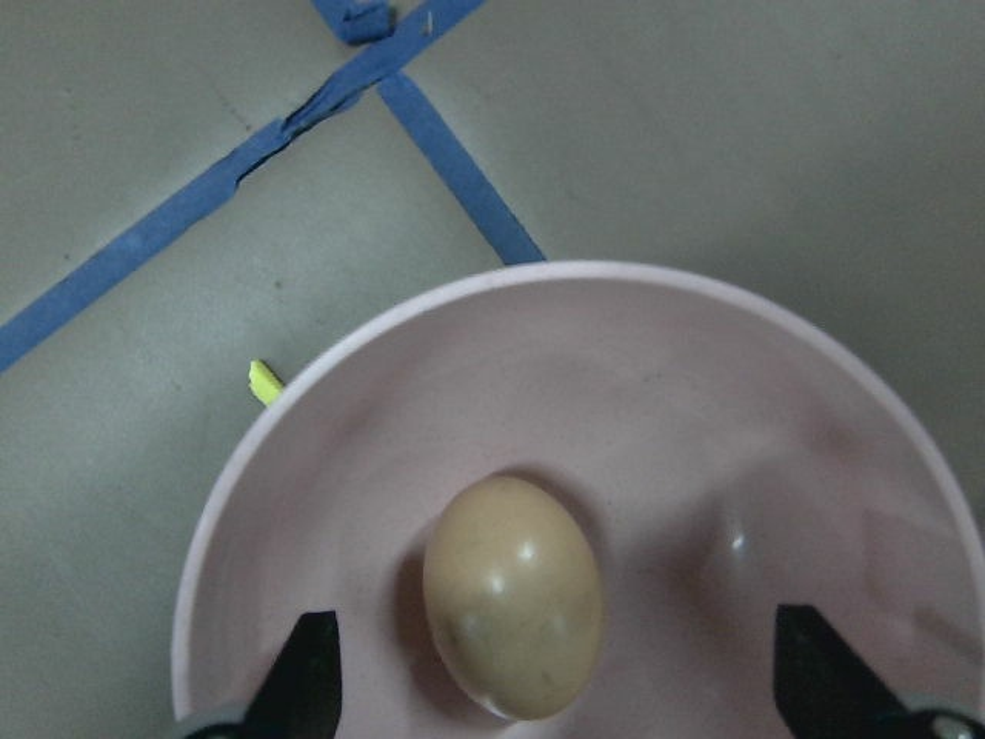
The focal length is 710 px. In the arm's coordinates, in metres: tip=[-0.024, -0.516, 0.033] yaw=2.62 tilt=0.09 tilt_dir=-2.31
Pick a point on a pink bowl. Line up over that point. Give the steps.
Pink bowl: pixel (693, 384)
Going straight down, the gripper lands at: (551, 624)
Offset right in the image ~ 0.033 m
Offset up in the image ~ 0.053 m
Image right, in the arm's axes = (cos(yaw), sin(yaw)) = (cos(2.62), sin(2.62)) = (-0.867, 0.498)
Image up, in the arm's axes = (-sin(yaw), cos(yaw)) = (-0.498, -0.867)
Move = offset right * image right + offset up * image up = 0.033 * (-0.867, 0.498) + 0.053 * (-0.498, -0.867) = (-0.055, -0.030) m
New position = tip + move = (-0.024, -0.516) + (-0.055, -0.030) = (-0.079, -0.546) m
Distance to move = sqrt((-0.055)**2 + (-0.030)**2) = 0.063 m
Lined up before the move (within 0.02 m)? 0.063 >= 0.02, so no
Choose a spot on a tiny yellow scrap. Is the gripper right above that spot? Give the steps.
Tiny yellow scrap: pixel (268, 381)
Going straight down, the gripper lands at: (551, 624)
Offset right in the image ~ -0.073 m
Offset up in the image ~ 0.055 m
Image right, in the arm's axes = (cos(yaw), sin(yaw)) = (cos(2.62), sin(2.62)) = (-0.867, 0.498)
Image up, in the arm's axes = (-sin(yaw), cos(yaw)) = (-0.498, -0.867)
Move = offset right * image right + offset up * image up = -0.073 * (-0.867, 0.498) + 0.055 * (-0.498, -0.867) = (0.036, -0.084) m
New position = tip + move = (-0.024, -0.516) + (0.036, -0.084) = (0.012, -0.600) m
Distance to move = sqrt(0.036**2 + (-0.084)**2) = 0.091 m
Lined up (within 0.02 m)? 0.091 >= 0.02, so no
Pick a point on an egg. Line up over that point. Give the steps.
Egg: pixel (511, 615)
Going straight down, the gripper lands at: (551, 624)
Offset right in the image ~ -0.009 m
Offset up in the image ~ 0.002 m
Image right, in the arm's axes = (cos(yaw), sin(yaw)) = (cos(2.62), sin(2.62)) = (-0.867, 0.498)
Image up, in the arm's axes = (-sin(yaw), cos(yaw)) = (-0.498, -0.867)
Move = offset right * image right + offset up * image up = -0.009 * (-0.867, 0.498) + 0.002 * (-0.498, -0.867) = (0.007, -0.006) m
New position = tip + move = (-0.024, -0.516) + (0.007, -0.006) = (-0.017, -0.522) m
Distance to move = sqrt(0.007**2 + (-0.006)**2) = 0.009 m
Lined up before the move (within 0.02 m)? 0.009 < 0.02, so yes
